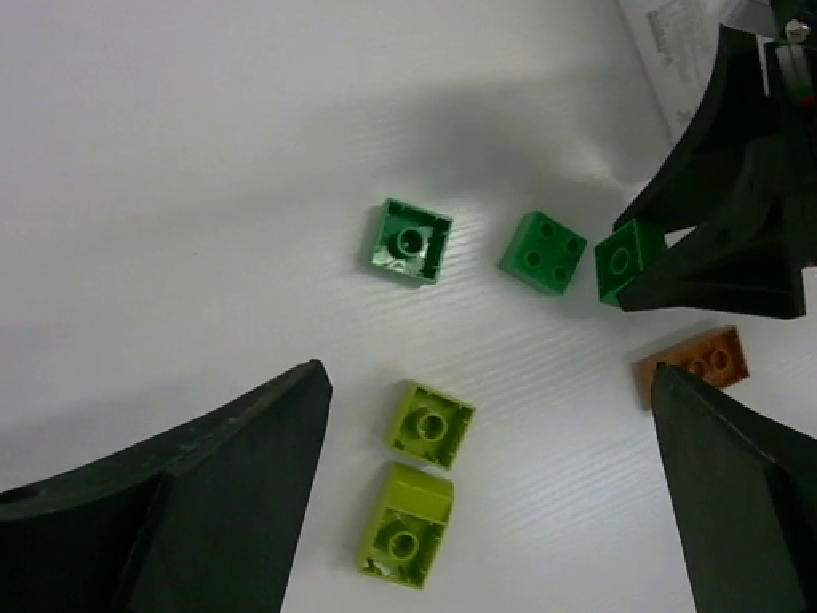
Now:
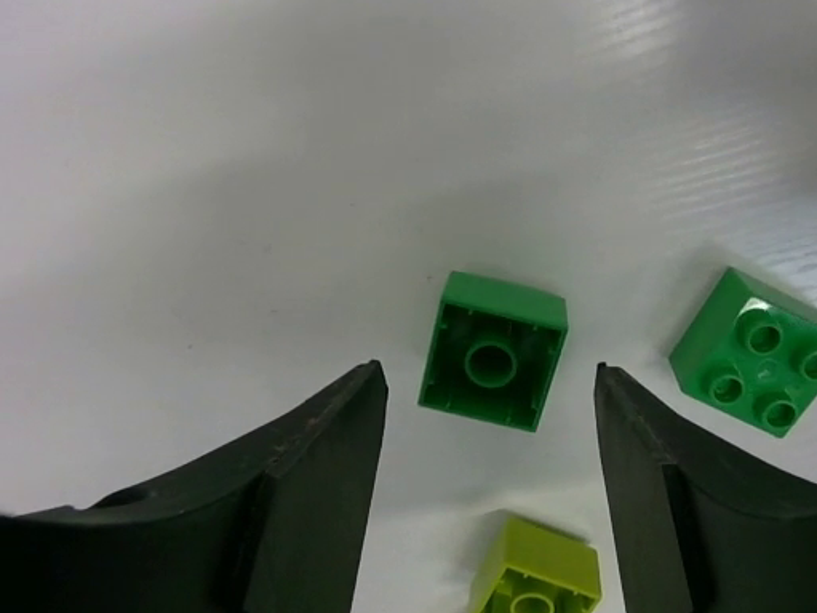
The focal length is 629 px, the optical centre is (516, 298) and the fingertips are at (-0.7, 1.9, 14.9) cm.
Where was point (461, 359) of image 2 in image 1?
[395, 236]
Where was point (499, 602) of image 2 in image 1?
[410, 420]
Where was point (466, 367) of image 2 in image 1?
[400, 240]
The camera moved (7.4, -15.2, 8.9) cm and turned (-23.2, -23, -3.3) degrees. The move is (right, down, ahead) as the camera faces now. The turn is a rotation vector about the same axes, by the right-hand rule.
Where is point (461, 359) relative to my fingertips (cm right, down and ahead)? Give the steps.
In image 1: (395, 236)
Lens distortion: small
With the camera's turn undone = (395, 236) rotated by (23.2, 23, 3.3) degrees = (668, -53)
Parallax in y = -53 - 359 = -412 px
Pixels from centre = -53 - 298 = -351 px
Depth = (focal length * move down - pixels from centre * move ahead) / parallax = (629 * (-15.2) - (-351) * 8.9) / (-412) = (-9560.8 - (-3123.9)) / (-412) = -6436.9 / (-412) = 15.6 cm
Right of the camera = (x - centre x) * depth / focal length = (461 - 516) * 15.6 / 629 = -1.4 cm
Down from the camera = (y - centre y) * depth / focal length = (359 - 298) * 15.6 / 629 = 1.5 cm
From the fingertips = (right, down, depth) - fingertips = (-1.4, 1.5, 15.6) - (-0.7, 1.9, 14.9) = (-0.7, -0.4, 0.7) cm
If I closed now, would that point be between the fingertips? maybe
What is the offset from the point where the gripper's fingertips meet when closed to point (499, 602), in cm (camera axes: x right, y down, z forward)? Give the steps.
In image 1: (410, 420)
Lens distortion: small
With the camera's turn undone = (410, 420) rotated by (23.2, 23, 3.3) degrees = (671, 159)
Parallax in y = 159 - 602 = -443 px
Pixels from centre = 159 - 298 = -139 px
Depth = (focal length * move down - pixels from centre * move ahead) / parallax = (629 * (-15.2) - (-139) * 8.9) / (-443) = (-9560.8 - (-1237.1)) / (-443) = -8323.7 / (-443) = 18.8 cm
Right of the camera = (x - centre x) * depth / focal length = (499 - 516) * 18.8 / 629 = -0.5 cm
Down from the camera = (y - centre y) * depth / focal length = (602 - 298) * 18.8 / 629 = 9.1 cm
From the fingertips = (right, down, depth) - fingertips = (-0.5, 9.1, 18.8) - (-0.7, 1.9, 14.9) = (0.2, 7.2, 3.9) cm
If I closed now, would that point be between the fingertips? no
